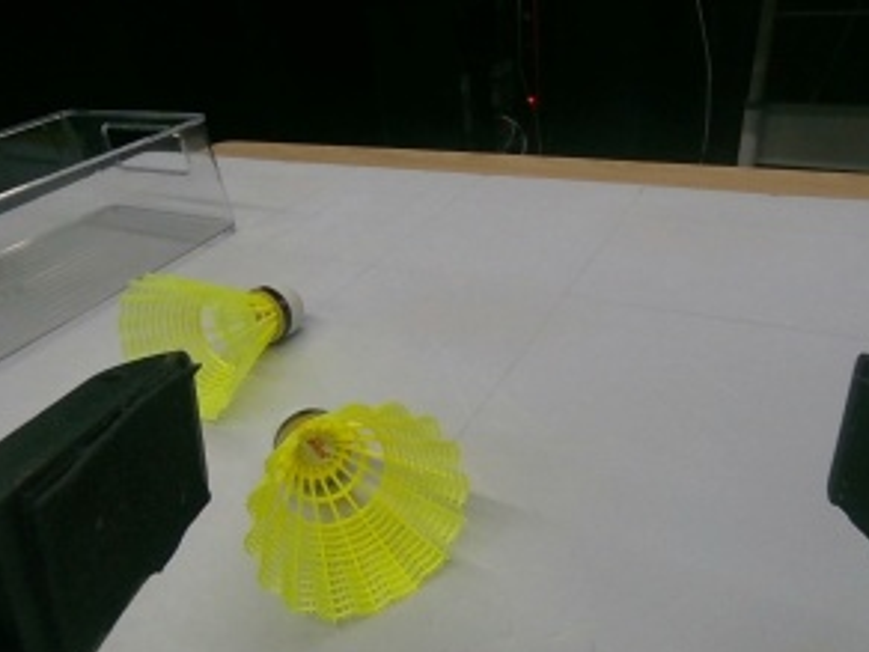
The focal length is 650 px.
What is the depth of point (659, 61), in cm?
151.1
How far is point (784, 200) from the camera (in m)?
0.387
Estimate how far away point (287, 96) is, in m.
1.466
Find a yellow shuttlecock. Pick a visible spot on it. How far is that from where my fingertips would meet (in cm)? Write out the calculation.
Where the fingertips would meet: pixel (514, 394), depth ≈ 11.2 cm
Yellow shuttlecock: pixel (361, 495), depth ≈ 21.5 cm
Ahead = object depth - fingertip depth = 21.5 - 11.2 = 10.3 cm
Right of the fingertips ≈ -4.3 cm
Down from the fingertips ≈ 4.0 cm
Straight-line distance = sqrt(ahead^2 + right^2 + down^2) = sqrt(10.3^2 + (-4.3)^2 + 4.0^2) = 11.9 cm
